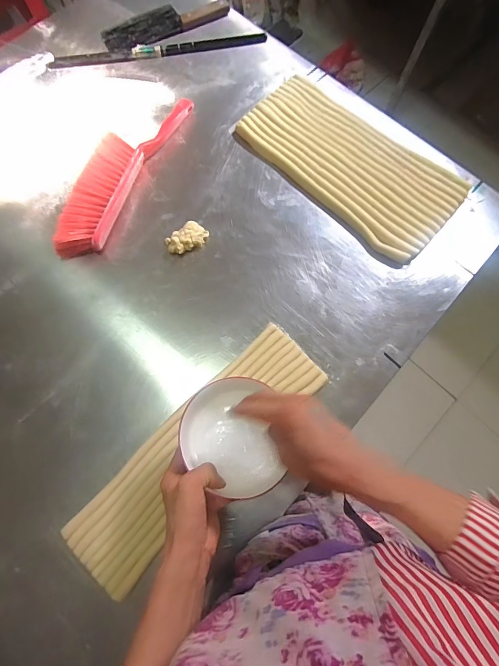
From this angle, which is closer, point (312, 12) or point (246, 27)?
point (246, 27)

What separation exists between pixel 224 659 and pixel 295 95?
859 millimetres

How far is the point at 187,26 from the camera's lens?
79.4 cm

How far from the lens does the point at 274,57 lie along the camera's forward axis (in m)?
0.796

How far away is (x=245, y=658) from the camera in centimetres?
21.2

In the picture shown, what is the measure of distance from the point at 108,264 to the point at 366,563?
57.4 cm

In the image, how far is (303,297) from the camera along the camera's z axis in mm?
622

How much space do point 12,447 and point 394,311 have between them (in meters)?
0.659

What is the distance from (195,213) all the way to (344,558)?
0.591 meters

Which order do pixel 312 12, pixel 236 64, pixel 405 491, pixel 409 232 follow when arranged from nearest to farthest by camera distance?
1. pixel 405 491
2. pixel 409 232
3. pixel 236 64
4. pixel 312 12

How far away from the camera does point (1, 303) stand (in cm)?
60.7

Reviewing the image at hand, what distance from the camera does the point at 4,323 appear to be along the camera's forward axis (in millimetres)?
592

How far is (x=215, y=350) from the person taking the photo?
0.593 metres

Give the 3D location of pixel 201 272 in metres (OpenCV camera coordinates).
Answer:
(-0.086, -0.108, 0.629)

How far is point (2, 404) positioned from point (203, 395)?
35.9 cm

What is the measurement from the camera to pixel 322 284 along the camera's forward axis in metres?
0.630

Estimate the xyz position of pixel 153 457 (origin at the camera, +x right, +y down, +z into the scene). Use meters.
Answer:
(-0.145, 0.188, 0.529)

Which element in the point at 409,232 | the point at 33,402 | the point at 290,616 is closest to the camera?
the point at 290,616

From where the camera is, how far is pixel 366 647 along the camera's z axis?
0.647 feet

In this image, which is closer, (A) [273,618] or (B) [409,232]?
(A) [273,618]

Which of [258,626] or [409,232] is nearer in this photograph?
[258,626]

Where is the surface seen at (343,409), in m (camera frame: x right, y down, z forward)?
(0.150, 0.123, 0.564)

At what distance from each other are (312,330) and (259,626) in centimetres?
43.5
